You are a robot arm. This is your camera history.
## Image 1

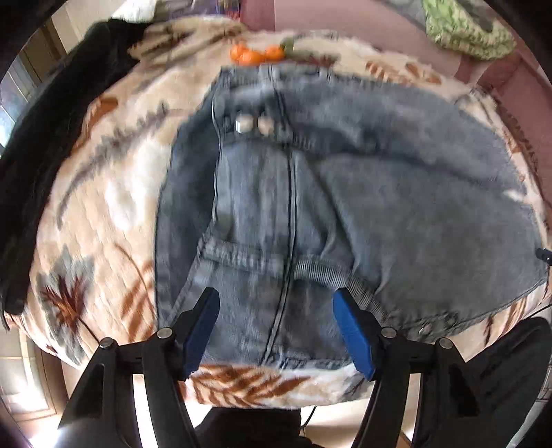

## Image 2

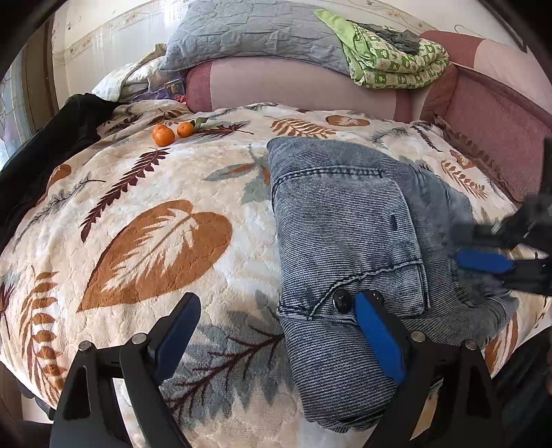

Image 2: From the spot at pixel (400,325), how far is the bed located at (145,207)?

It's about 24.9 centimeters.

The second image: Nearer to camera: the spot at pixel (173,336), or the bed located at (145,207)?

The spot at pixel (173,336), I think.

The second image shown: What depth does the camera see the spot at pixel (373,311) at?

That's 8.6 centimeters.

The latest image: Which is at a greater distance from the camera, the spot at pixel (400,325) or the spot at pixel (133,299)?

The spot at pixel (133,299) is farther.

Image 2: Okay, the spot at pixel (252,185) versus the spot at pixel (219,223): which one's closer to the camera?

Should be the spot at pixel (219,223).

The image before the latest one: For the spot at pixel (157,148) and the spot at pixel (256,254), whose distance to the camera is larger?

The spot at pixel (157,148) is deeper.

